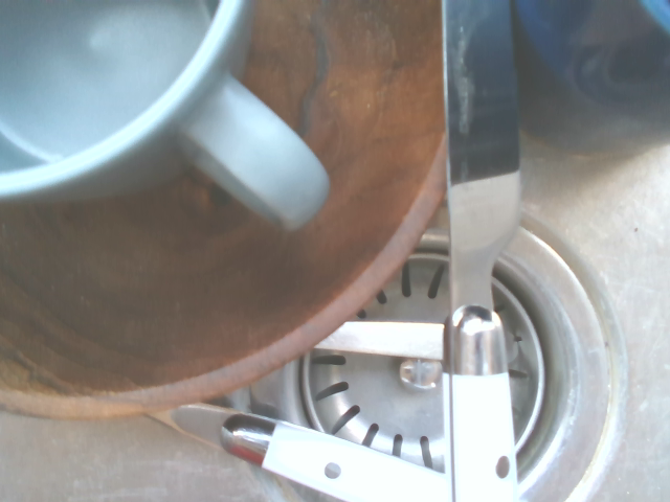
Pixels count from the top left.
- direct distance point (564, 215)–point (606, 432) (centimetres): 6
- point (175, 442) depth from viewpoint (centimetres): 19
- point (165, 449) z-depth (centimetres): 19
- estimated 3D distance, point (609, 208) to point (165, 449) (centimetres): 15
- distance from point (608, 364) to point (175, 442) (centimetres): 13
- depth at point (564, 215) (centimetres): 19
